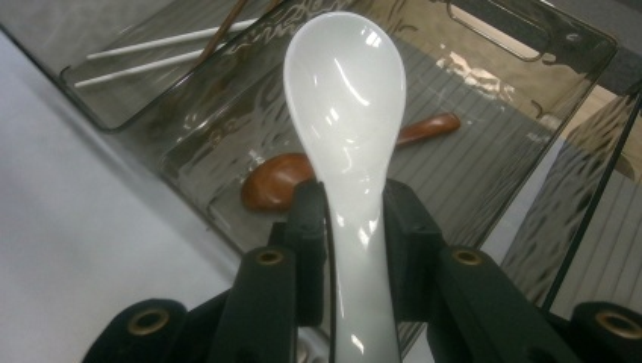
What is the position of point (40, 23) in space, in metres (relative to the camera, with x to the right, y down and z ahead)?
(-0.213, -0.121, 0.249)

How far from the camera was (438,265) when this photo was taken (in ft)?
0.229

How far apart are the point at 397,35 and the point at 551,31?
124mm

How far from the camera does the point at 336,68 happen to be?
3.49 inches

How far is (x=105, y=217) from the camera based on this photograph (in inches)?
9.46

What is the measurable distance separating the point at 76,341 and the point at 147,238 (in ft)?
0.244

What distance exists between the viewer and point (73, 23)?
0.876 feet

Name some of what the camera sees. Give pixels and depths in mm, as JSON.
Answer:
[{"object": "glossy white ceramic-looking spoon", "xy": [344, 114], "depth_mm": 86}, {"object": "smooth reddish-brown wooden-looking spoon", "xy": [280, 180], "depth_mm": 233}]

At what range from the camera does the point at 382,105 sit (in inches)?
3.44

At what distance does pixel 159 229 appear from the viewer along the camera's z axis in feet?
0.780

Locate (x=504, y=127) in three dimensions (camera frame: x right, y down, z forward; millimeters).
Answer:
(153, -45, 272)

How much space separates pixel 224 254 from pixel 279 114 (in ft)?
0.392

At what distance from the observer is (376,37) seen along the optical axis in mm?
91

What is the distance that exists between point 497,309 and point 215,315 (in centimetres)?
5.0

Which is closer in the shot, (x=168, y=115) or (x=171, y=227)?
(x=168, y=115)

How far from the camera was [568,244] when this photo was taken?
0.165m

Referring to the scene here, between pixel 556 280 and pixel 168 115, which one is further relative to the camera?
pixel 168 115

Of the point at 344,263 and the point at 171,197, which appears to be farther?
the point at 171,197
